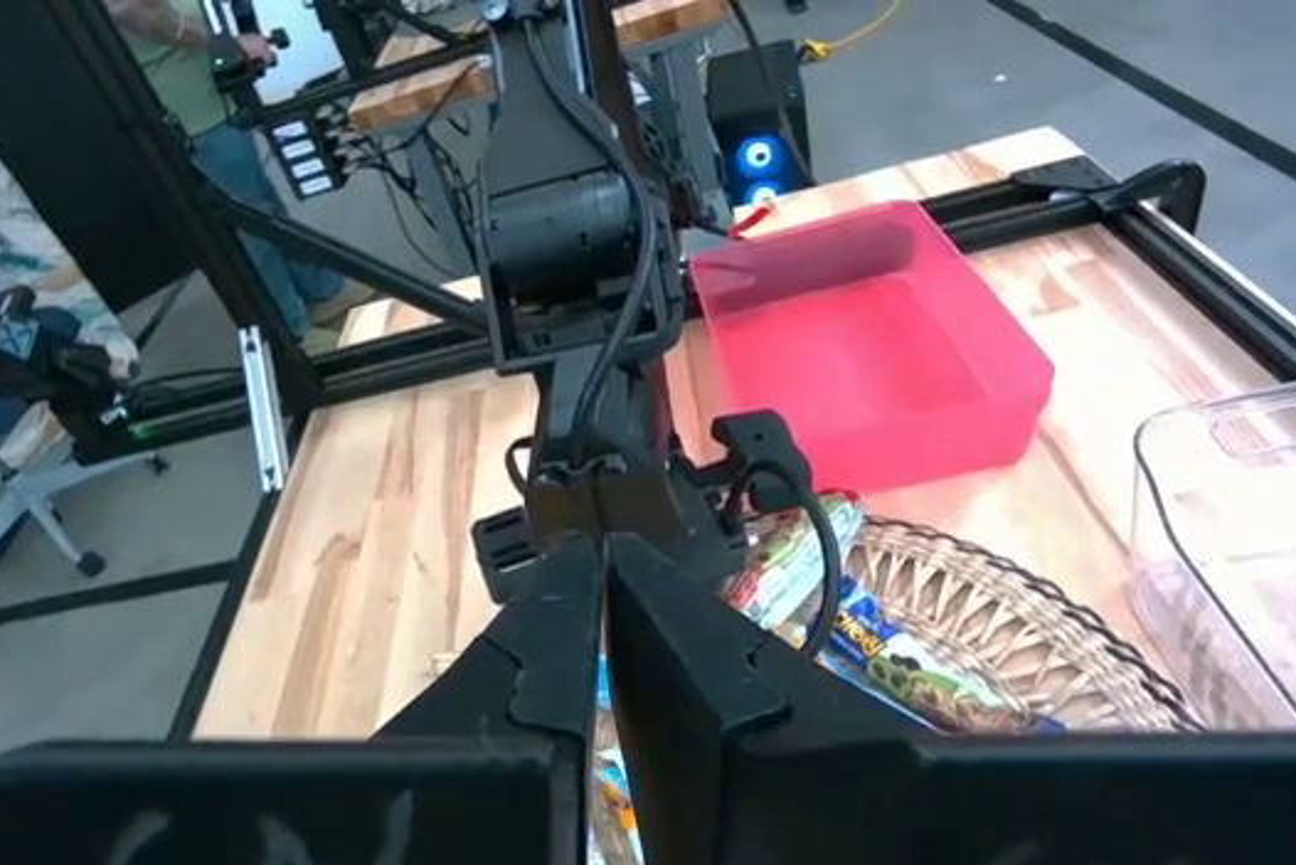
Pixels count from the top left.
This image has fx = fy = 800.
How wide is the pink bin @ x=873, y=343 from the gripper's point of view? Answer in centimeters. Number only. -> 20.0
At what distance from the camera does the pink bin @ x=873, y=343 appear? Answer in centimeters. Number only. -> 63.0
